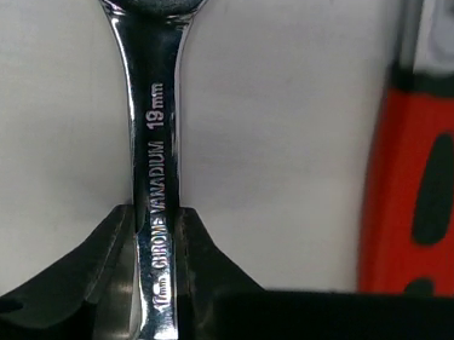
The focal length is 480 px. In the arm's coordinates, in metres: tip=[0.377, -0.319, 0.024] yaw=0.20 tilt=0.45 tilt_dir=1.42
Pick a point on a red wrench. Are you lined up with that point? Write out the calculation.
Red wrench: at (428, 180)
Where the gripper would land: (151, 217)
Offset right in the picture ≈ 0.079 m
Offset up in the picture ≈ 0.016 m
Picture right, in the arm's axes = (cos(yaw), sin(yaw)) = (cos(0.20), sin(0.20)) = (0.980, 0.199)
Picture up, in the arm's axes = (-sin(yaw), cos(yaw)) = (-0.199, 0.980)
Move = offset right * picture right + offset up * picture up = 0.079 * (0.980, 0.199) + 0.016 * (-0.199, 0.980) = (0.074, 0.031) m
Target = tip + move = (0.377, -0.319) + (0.074, 0.031) = (0.451, -0.288) m
Distance to move = sqrt(0.074^2 + 0.031^2) = 0.080 m
Lined up (within 0.02 m)? 0.080 >= 0.02, so no
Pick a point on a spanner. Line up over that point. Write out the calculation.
Spanner: at (154, 108)
Where the gripper would land: (151, 217)
Offset right in the picture ≈ 0.000 m
Offset up in the picture ≈ 0.039 m
Picture right, in the arm's axes = (cos(yaw), sin(yaw)) = (cos(0.20), sin(0.20)) = (0.980, 0.199)
Picture up, in the arm's axes = (-sin(yaw), cos(yaw)) = (-0.199, 0.980)
Move = offset right * picture right + offset up * picture up = 0.000 * (0.980, 0.199) + 0.039 * (-0.199, 0.980) = (-0.008, 0.038) m
Target = tip + move = (0.377, -0.319) + (-0.008, 0.038) = (0.369, -0.281) m
Distance to move = sqrt((-0.008)^2 + 0.038^2) = 0.039 m
Lined up before the move (within 0.02 m)? 0.039 >= 0.02, so no
